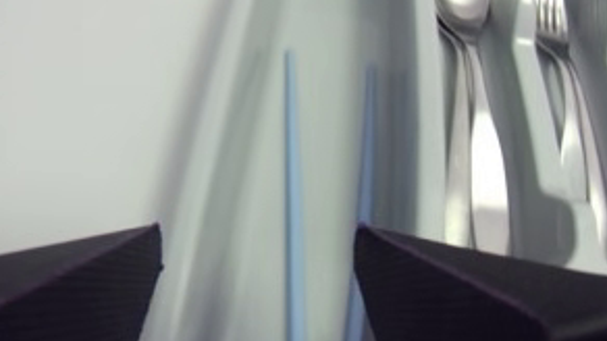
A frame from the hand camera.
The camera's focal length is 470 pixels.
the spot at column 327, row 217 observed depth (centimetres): 21.0
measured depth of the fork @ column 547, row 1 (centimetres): 26.2
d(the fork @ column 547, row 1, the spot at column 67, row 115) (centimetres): 30.0
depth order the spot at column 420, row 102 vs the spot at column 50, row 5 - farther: spot at column 50, row 5
